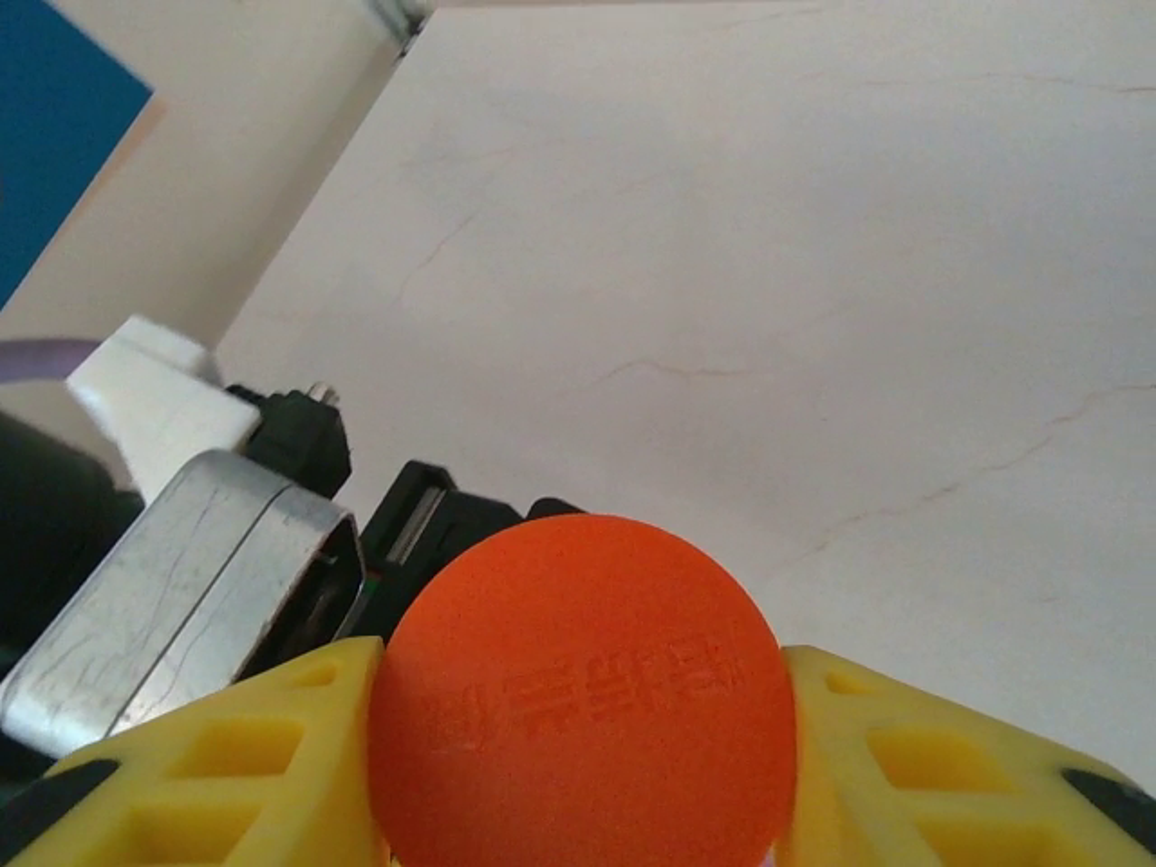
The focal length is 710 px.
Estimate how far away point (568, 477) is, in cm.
42.4
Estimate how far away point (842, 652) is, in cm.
32.3
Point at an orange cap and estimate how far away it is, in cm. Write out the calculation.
Pixel: (584, 705)
Edges: (374, 690), (790, 690)
Size in pixels = 790 - 374 = 416 px
Real size ≈ 4.6 cm
Depth = focal length · real size / size in pixels = 710 · 4.6 / 416 = 7.9 cm
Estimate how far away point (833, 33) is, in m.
0.47
